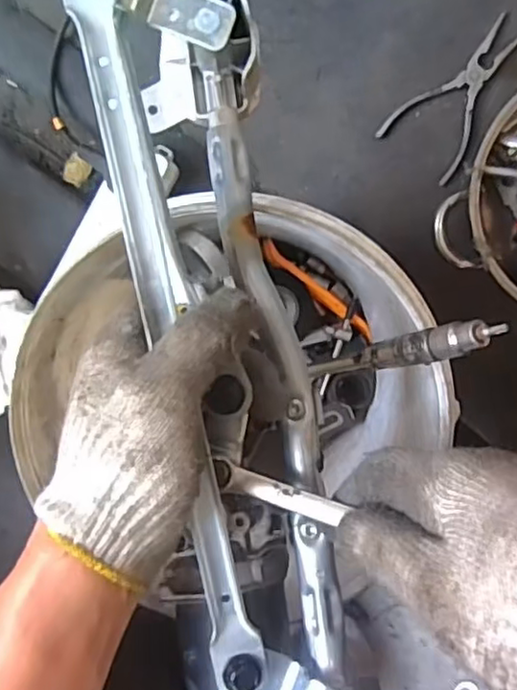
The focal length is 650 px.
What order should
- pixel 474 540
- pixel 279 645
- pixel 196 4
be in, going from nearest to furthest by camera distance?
pixel 474 540 < pixel 196 4 < pixel 279 645

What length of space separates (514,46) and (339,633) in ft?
1.69

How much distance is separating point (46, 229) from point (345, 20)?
339 mm

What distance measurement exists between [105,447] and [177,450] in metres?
0.03

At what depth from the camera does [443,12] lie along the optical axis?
59.5 cm

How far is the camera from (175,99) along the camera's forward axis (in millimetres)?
363

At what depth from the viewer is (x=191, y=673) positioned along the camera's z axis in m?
0.35

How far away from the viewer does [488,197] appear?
0.63 m

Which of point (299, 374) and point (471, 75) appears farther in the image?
point (471, 75)

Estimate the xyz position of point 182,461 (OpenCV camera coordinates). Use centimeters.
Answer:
(-3.0, 4.6, 25.7)

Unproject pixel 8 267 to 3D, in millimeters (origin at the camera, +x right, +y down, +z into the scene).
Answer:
(-249, -77, 640)

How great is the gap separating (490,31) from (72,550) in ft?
1.84

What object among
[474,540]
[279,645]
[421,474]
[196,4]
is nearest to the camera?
[474,540]

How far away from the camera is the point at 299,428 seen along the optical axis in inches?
13.26

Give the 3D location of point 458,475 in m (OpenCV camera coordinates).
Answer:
(0.078, 0.051, 0.259)

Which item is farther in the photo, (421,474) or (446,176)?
(446,176)

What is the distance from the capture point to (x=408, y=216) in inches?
24.74

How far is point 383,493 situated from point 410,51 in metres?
0.46

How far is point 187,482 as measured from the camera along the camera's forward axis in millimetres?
259

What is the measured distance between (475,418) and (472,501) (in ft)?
1.43

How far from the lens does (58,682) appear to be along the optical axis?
263 millimetres

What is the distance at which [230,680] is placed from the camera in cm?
31.2

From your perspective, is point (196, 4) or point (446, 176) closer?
point (196, 4)
